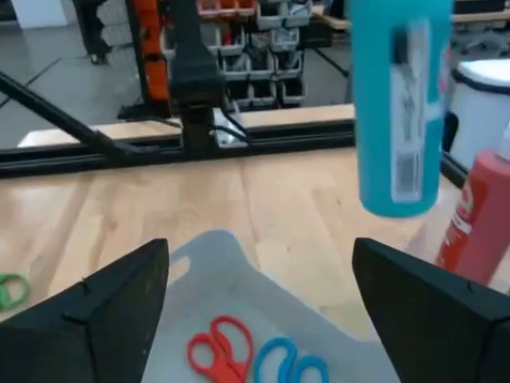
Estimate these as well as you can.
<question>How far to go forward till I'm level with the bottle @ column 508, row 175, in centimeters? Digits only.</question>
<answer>15.9</answer>
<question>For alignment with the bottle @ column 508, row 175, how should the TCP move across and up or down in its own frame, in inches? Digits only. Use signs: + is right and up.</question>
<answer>[+8.2, -1.0]</answer>
